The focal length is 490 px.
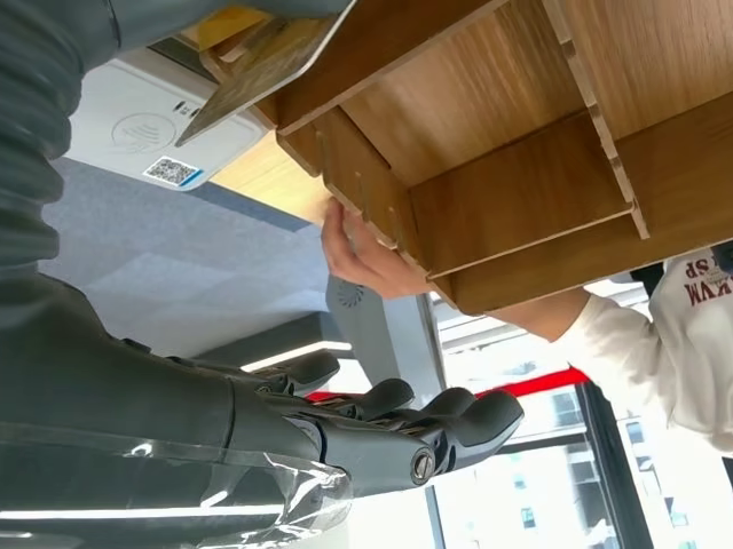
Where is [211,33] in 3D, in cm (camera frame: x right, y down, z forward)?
(-5.2, -8.1, 16.9)

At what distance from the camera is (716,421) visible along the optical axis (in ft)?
2.125

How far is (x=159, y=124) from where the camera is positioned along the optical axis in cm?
25.3

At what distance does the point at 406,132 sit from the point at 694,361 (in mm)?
632

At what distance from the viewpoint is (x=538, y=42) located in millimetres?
202

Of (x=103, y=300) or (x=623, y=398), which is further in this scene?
(x=103, y=300)

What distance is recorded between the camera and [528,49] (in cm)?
20.4

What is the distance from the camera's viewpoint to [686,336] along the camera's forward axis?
66.3 centimetres

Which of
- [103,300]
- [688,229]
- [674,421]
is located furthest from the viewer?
[103,300]

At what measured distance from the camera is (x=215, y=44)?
16.8 cm

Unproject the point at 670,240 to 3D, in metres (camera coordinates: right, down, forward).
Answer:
(0.135, -0.015, 0.211)

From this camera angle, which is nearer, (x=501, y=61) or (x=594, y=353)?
(x=501, y=61)

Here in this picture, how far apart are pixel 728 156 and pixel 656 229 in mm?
42

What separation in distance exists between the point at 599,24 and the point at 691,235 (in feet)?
0.319

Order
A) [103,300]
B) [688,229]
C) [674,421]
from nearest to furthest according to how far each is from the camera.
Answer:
[688,229] → [674,421] → [103,300]

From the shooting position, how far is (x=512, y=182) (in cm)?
23.6

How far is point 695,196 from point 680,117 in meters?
0.040

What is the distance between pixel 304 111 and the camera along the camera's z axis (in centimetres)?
18.2

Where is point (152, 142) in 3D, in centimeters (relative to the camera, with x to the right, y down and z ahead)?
(-11.2, -7.0, 26.6)

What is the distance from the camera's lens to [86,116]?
240 mm

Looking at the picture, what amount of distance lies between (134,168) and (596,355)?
0.629 meters

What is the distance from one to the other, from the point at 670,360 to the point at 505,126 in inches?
23.75
